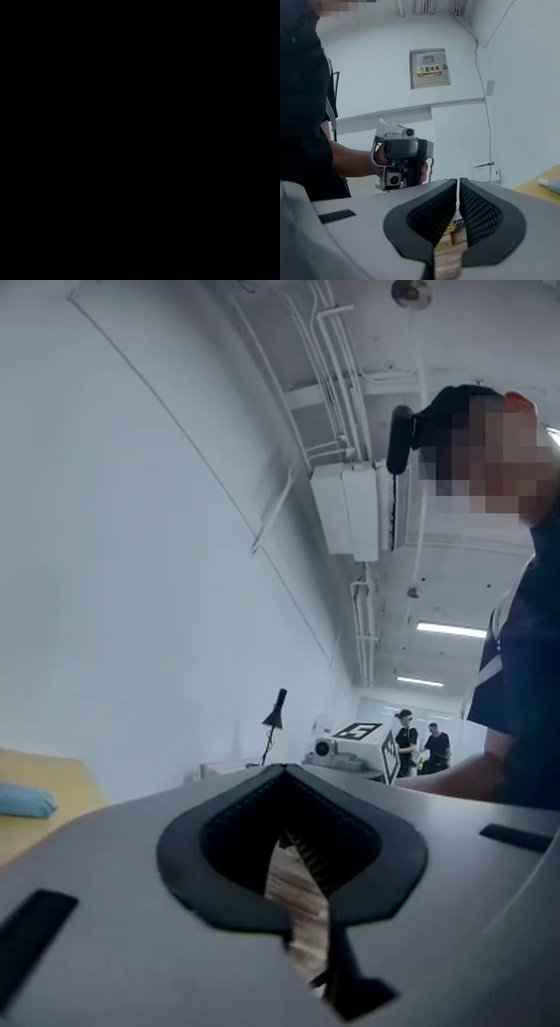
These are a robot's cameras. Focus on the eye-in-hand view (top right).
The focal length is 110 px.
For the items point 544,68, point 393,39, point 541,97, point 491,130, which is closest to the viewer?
point 544,68

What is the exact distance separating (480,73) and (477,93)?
262 mm

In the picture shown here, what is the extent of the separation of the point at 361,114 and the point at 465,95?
3.967 feet

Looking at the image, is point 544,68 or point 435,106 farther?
point 435,106

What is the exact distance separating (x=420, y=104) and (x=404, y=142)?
3.636ft

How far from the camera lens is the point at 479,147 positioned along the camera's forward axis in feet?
3.887

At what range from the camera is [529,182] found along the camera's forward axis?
45.6cm

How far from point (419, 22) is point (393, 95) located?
121.8cm

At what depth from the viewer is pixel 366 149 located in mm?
1440

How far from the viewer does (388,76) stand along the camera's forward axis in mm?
1299

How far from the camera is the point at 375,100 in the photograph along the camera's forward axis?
131.3 centimetres

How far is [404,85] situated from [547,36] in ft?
4.518

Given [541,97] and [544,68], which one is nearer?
[544,68]

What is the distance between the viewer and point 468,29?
1.115 meters

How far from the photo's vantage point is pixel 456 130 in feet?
4.018

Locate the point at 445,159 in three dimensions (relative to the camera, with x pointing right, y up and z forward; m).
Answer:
(0.267, -0.214, 1.257)

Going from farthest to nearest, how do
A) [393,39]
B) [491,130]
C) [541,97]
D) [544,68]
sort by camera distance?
[393,39] → [491,130] → [541,97] → [544,68]

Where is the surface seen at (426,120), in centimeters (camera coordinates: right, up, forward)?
(7.3, 22.5, 132.3)

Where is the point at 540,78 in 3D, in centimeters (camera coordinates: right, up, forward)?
(77.7, 40.4, 42.1)

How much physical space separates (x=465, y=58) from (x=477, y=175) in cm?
145.5

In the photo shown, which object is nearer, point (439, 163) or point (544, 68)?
point (544, 68)

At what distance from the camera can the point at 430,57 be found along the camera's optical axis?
125.4cm

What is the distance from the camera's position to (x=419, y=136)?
1341 mm
